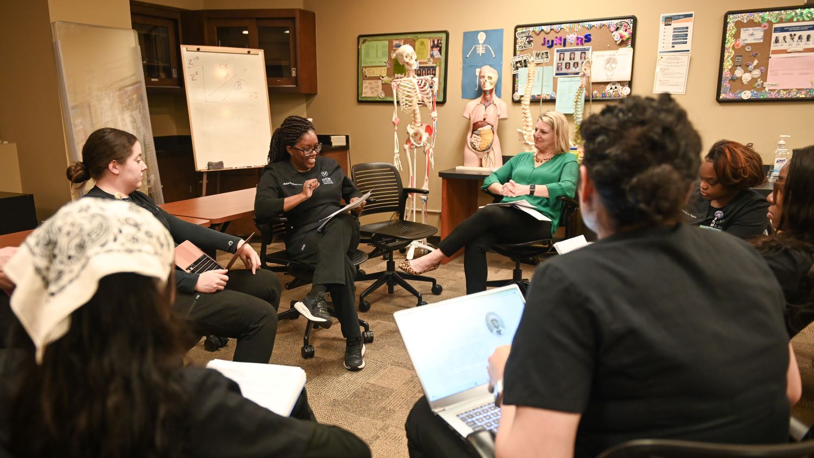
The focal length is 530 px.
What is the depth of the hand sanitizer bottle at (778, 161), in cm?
364.8
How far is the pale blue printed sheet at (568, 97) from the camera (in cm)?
431.2
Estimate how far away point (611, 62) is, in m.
4.145
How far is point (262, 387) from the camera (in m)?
1.204
